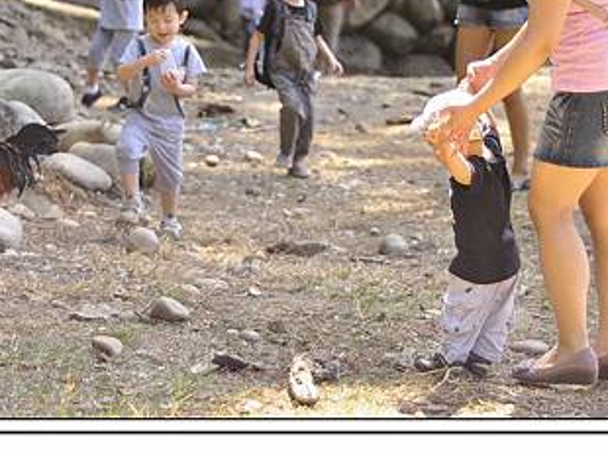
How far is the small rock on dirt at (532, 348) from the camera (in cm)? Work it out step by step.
Opposite edges: (508, 346), (551, 346)
Physical size ~ 14.4 cm
Size in the image = 551 - 508 = 43 px
Focal length ~ 1640 px
Depth = focal length * physical size / size in the image = 1640 * 14.4 / 43 = 549.2 cm
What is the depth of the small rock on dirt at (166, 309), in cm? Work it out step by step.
Opposite edges: (149, 306), (191, 314)
Physical size ~ 15.1 cm
Size in the image = sqrt((191 - 149)**2 + (314 - 306)**2) = 43 px
Depth = focal length * physical size / size in the image = 1640 * 15.1 / 43 = 575.9 cm
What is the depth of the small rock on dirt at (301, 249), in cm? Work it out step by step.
Opposite edges: (265, 248), (328, 249)
Physical size ~ 27.7 cm
Size in the image = sqrt((328 - 265)**2 + (249 - 248)**2) = 63 px
Depth = focal length * physical size / size in the image = 1640 * 27.7 / 63 = 721.1 cm
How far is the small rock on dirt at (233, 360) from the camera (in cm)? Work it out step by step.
Opposite edges: (211, 358), (262, 369)
Physical size ~ 16.7 cm
Size in the image = sqrt((262 - 211)**2 + (369 - 358)**2) = 52 px
Depth = focal length * physical size / size in the image = 1640 * 16.7 / 52 = 526.7 cm
